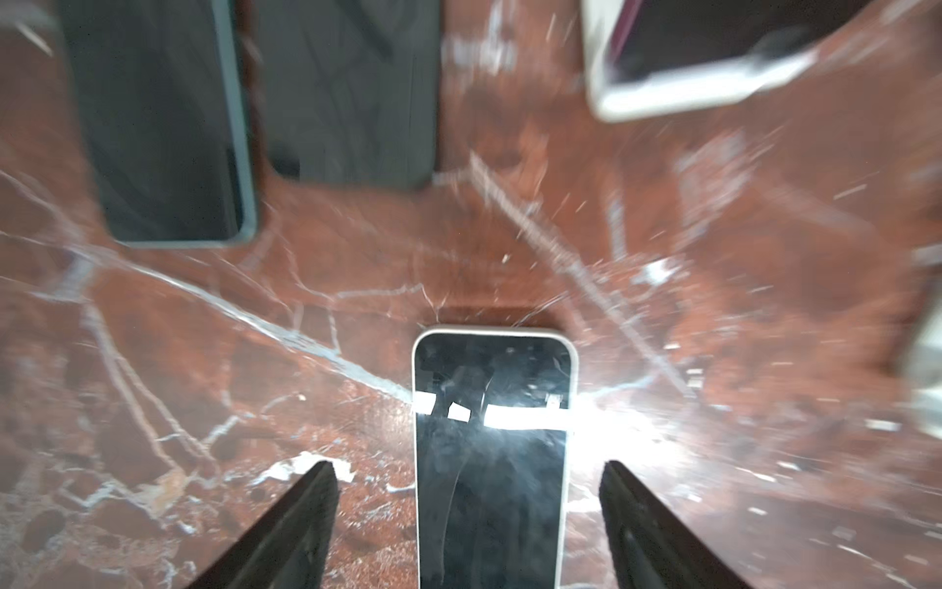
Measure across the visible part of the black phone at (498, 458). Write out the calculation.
Real size ≈ 7.0 cm
Edges: (415, 458), (565, 458)
Apparent size = 565 − 415 = 150 px
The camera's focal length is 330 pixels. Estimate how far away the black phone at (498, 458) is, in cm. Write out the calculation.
Distance from the camera = focal length × real size / apparent size = 330 × 7.0 / 150 = 15.4 cm
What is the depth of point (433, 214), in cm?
14.4
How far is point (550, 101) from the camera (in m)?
0.13
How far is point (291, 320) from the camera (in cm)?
15.6
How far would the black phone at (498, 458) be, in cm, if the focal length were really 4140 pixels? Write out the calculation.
Distance from the camera = focal length × real size / apparent size = 4140 × 7.0 / 150 = 193.2 cm
